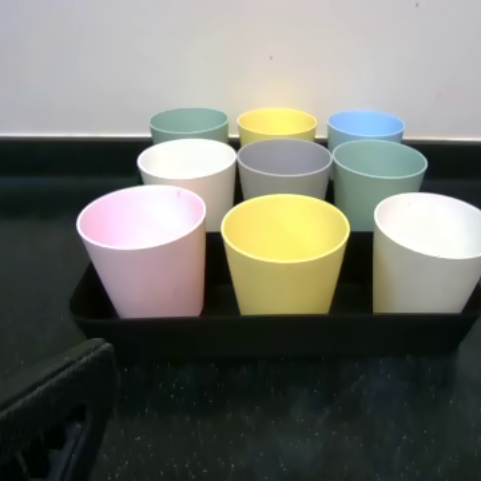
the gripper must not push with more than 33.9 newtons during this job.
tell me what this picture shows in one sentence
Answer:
nine cups in pink, yellow, white, grey, green and blue are arranged in three rows, with a black tray under the front ones, on a dark speckled surface by a pale wall.
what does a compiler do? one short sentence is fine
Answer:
a compiler translates source code into a lower-level form, such as machine code, that a computer can run.
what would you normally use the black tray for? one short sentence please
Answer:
it's normally used for holding or carrying several things together.
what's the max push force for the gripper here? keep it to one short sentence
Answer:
the gripper's push force limit is 33.9 newtons.
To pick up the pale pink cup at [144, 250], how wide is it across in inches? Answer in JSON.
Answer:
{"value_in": 2.6}
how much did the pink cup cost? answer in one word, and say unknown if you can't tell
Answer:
unknown
